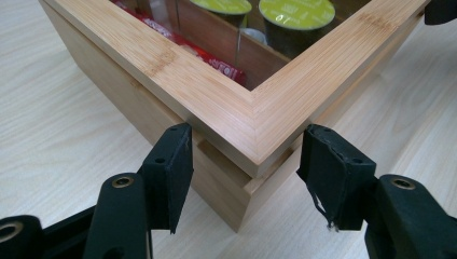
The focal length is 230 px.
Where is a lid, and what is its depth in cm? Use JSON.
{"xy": [303, 14], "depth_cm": 16.1}
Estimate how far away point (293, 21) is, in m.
0.157
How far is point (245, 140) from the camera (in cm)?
8.0
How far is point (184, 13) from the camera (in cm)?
18.8
